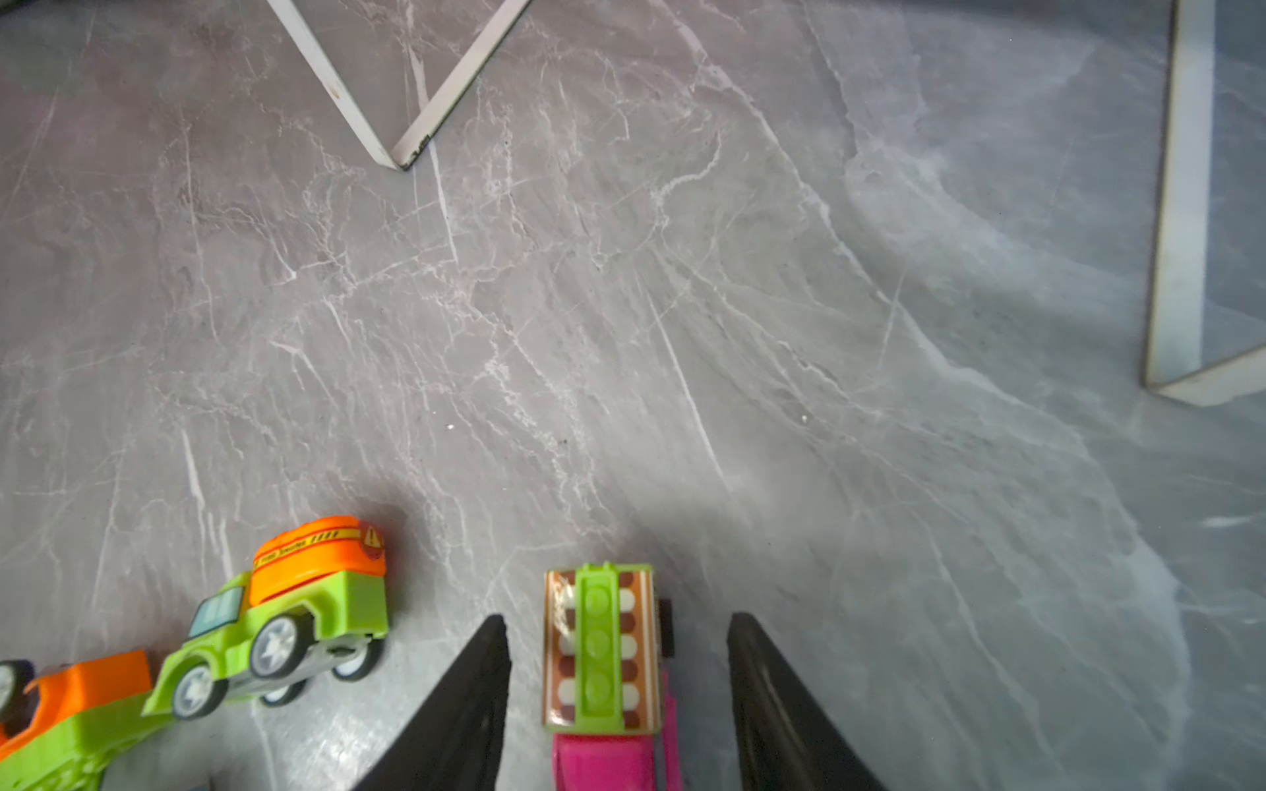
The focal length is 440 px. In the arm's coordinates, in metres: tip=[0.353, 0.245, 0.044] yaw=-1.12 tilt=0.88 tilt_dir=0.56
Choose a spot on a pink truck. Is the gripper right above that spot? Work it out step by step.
Pink truck: at (603, 656)
Spot straight below the gripper: (621, 639)
Gap right in the picture ≈ -0.004 m
Gap up in the picture ≈ -0.003 m
Picture right, in the arm's axes = (cos(yaw), sin(yaw)) = (cos(-1.12), sin(-1.12)) = (0.436, -0.900)
Picture up, in the arm's axes = (-sin(yaw), cos(yaw)) = (0.900, 0.436)
Move = gap right × picture right + gap up × picture up = -0.004 × (0.436, -0.900) + (-0.003) × (0.900, 0.436) = (-0.004, 0.002) m
Target = tip + move = (0.353, 0.245) + (-0.004, 0.002) = (0.349, 0.247) m
Distance to move = √((-0.004)² + 0.002²) = 0.004 m
Lined up (within 0.02 m)? 0.004 < 0.02, so yes
